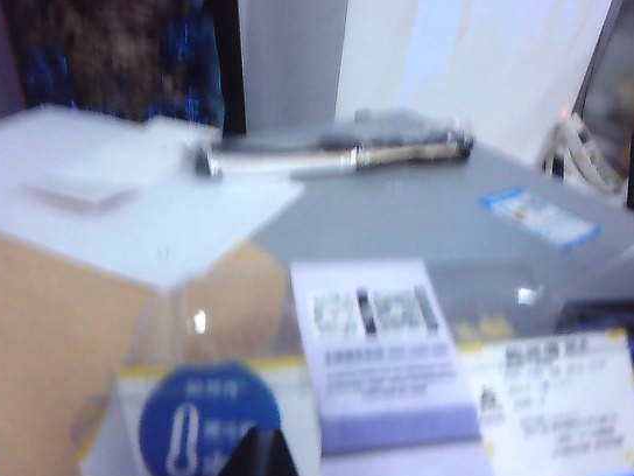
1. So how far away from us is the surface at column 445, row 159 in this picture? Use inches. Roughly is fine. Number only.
16
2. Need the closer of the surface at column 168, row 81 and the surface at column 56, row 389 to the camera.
surface at column 56, row 389
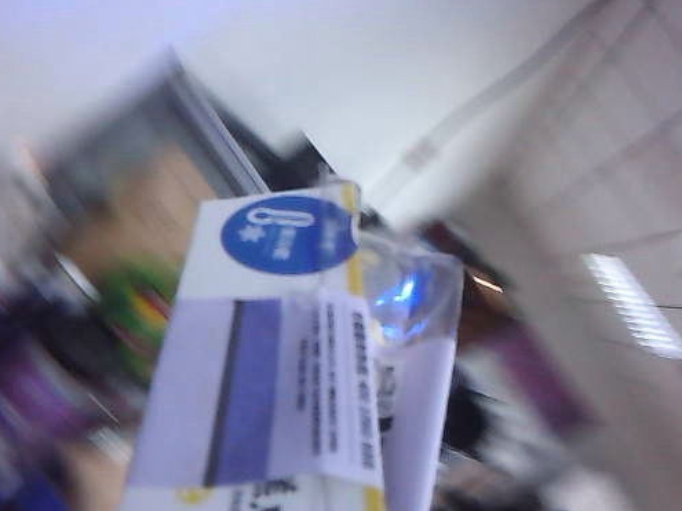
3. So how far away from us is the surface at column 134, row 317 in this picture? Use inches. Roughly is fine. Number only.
33
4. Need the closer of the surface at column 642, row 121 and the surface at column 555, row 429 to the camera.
surface at column 642, row 121
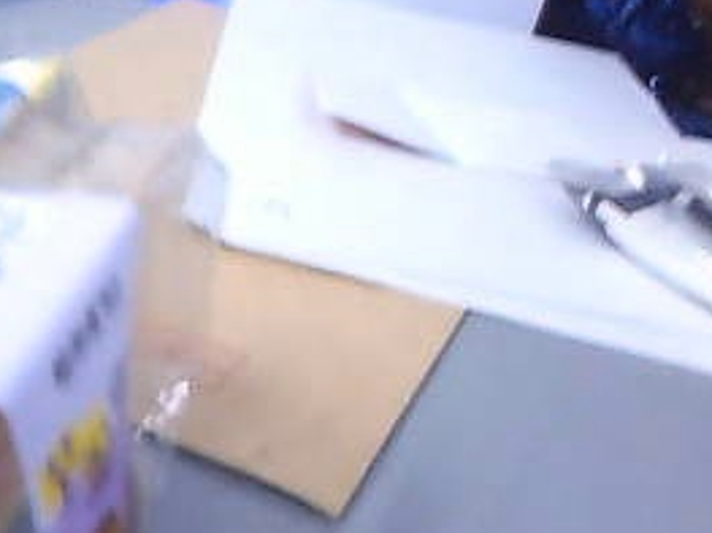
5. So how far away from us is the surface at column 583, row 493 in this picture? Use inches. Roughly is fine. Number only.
10
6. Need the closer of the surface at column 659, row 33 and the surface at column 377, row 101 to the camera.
surface at column 377, row 101
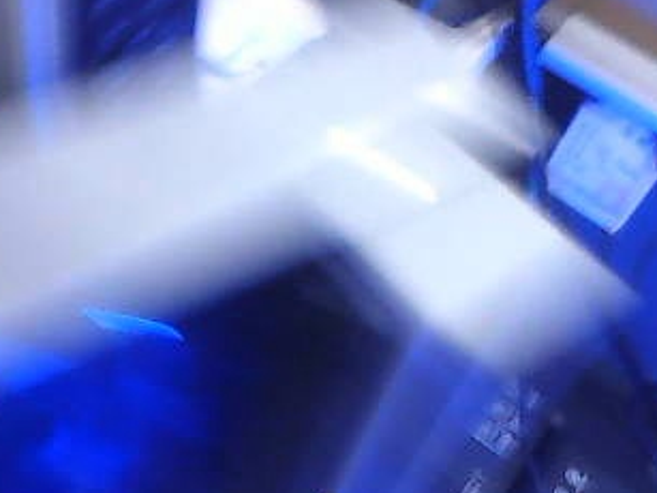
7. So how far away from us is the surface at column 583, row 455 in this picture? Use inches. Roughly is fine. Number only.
29
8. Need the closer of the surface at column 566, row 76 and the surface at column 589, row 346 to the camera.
surface at column 566, row 76
